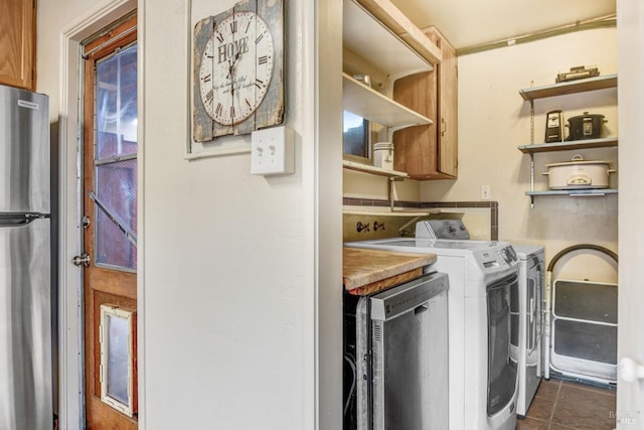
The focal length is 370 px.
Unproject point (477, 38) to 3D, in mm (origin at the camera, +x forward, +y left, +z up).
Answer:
(2766, -1173, 1329)

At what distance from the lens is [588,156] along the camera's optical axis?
2.53 m

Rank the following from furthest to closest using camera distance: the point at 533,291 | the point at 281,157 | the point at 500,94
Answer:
the point at 500,94
the point at 533,291
the point at 281,157

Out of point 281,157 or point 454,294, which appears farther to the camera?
point 454,294

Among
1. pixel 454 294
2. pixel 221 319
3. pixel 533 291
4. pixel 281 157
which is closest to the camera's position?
pixel 281 157

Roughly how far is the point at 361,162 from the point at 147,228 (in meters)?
1.51

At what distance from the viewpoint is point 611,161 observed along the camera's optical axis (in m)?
2.42

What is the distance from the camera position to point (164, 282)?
133 centimetres

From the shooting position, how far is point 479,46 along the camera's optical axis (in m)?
2.85

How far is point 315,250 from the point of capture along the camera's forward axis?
0.95 m

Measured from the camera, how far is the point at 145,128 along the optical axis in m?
1.39

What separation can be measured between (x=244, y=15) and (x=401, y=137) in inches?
76.3

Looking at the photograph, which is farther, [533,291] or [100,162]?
[533,291]

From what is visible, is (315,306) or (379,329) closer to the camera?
(315,306)

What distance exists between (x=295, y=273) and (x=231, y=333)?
32cm

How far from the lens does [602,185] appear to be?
232 cm

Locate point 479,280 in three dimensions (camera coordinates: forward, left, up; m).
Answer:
(1.54, -0.66, -0.28)

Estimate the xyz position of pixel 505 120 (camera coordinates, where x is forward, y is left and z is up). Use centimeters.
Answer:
(279, -140, 72)

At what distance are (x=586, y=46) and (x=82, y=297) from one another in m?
3.50

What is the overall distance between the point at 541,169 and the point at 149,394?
2.80 meters

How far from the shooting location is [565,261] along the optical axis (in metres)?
2.61

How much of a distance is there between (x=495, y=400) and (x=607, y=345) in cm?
127

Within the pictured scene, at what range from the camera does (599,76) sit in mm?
2369
